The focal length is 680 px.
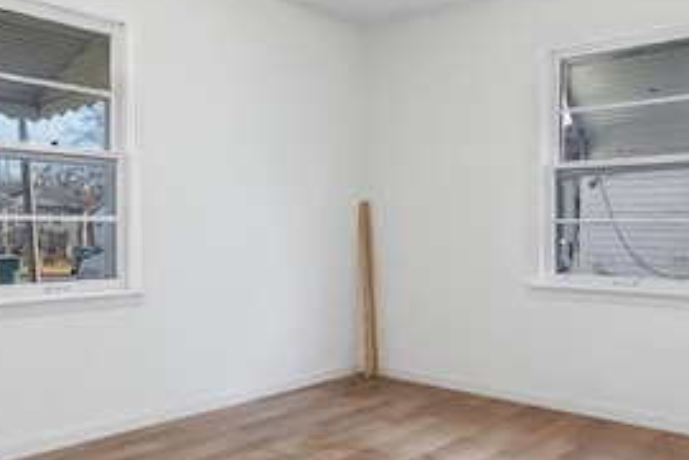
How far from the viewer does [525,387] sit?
4.81 metres

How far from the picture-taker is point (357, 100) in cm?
543

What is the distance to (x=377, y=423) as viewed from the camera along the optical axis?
4079mm

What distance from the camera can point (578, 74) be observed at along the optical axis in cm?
480

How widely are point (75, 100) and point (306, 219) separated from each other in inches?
78.1

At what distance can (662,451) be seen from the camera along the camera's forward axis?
395 centimetres

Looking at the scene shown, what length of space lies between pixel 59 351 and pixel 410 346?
279 centimetres

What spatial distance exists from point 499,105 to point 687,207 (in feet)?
3.96

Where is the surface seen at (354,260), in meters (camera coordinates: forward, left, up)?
(5.37, -0.02, -0.24)

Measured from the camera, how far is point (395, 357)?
533 cm

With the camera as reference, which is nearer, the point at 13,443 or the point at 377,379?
the point at 13,443

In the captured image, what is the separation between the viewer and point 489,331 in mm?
4950

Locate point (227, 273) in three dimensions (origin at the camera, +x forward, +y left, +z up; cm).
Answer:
(422, 76, -27)

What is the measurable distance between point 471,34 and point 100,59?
262cm

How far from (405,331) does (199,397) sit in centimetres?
182

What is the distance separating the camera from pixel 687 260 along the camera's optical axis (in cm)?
450

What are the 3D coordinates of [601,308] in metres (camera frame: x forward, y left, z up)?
(4.59, -1.43, -0.47)

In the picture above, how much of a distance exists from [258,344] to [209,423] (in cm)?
77

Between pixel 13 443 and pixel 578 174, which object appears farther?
pixel 578 174

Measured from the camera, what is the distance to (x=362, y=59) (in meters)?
5.48

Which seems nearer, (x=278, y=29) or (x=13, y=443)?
(x=13, y=443)
